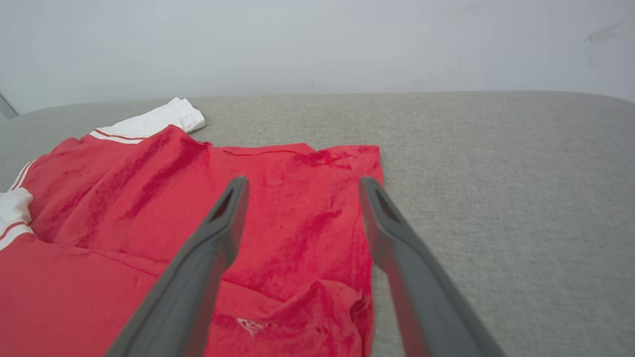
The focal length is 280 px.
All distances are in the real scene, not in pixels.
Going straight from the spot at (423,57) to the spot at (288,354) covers 520 millimetres.
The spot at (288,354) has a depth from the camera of 160 millimetres.
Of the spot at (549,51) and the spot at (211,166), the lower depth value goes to the spot at (211,166).
